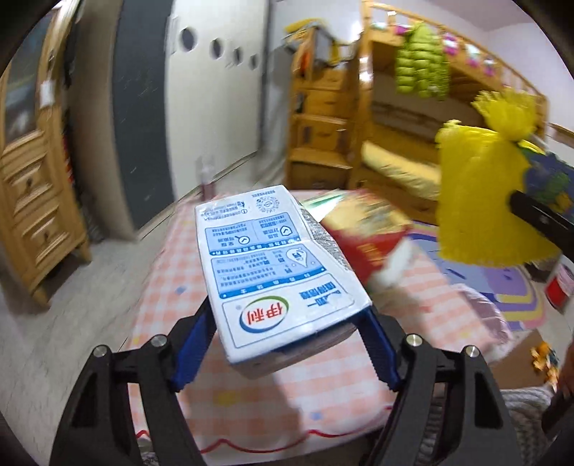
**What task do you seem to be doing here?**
I seem to be picking up or moving packaged items at the table.

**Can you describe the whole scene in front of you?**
My black gripper is holding a white package with blue printed panels and a round logo above a table with a pink checked cover. Behind it on the table is a shiny red and white item, and another gripper at the right is by something bright yellow. The room beyond has a wooden bunk bed, a wooden cabinet on the left and a pale floor.

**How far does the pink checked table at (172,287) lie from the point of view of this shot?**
0.25 meters.

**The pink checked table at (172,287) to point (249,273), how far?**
0.20 meters.

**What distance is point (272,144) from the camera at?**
2.69 meters.

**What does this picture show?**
It shows a black gripper holding a white and blue package over a pink checked table in a room with a wooden bunk bed.

